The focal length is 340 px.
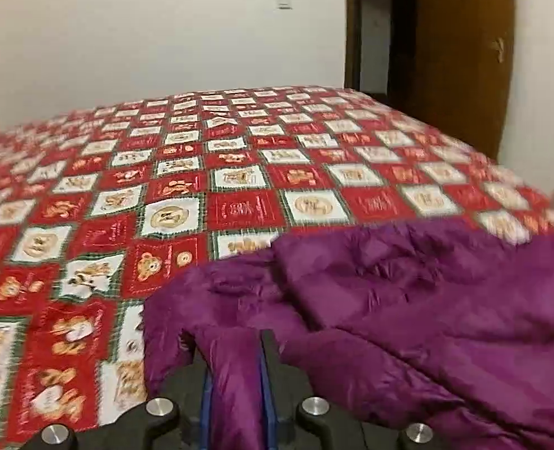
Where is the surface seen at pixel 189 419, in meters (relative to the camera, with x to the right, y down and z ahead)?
(-0.020, 0.047, 0.071)

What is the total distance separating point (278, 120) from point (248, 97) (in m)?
0.364

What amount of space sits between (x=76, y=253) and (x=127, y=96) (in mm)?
1839

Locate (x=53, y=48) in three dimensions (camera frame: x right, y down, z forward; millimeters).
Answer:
(-1292, -1110, 1542)

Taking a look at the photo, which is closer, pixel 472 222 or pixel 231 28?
pixel 472 222

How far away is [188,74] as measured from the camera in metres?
1.935

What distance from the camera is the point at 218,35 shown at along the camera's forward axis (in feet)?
6.153

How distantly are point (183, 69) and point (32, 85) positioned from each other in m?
0.976

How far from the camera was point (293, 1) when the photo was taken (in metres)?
1.898

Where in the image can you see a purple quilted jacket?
[451, 311]

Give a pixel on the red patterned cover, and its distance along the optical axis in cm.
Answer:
(173, 202), 45.5 cm

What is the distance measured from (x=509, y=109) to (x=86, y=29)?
2740 mm

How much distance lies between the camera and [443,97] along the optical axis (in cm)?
236.1

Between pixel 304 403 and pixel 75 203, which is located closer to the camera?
pixel 304 403

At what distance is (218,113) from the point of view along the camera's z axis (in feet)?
3.015

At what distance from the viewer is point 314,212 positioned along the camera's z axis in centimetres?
44.7

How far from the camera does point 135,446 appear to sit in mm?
57

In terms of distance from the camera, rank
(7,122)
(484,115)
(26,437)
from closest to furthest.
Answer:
1. (26,437)
2. (7,122)
3. (484,115)

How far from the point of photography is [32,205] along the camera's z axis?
46.1cm
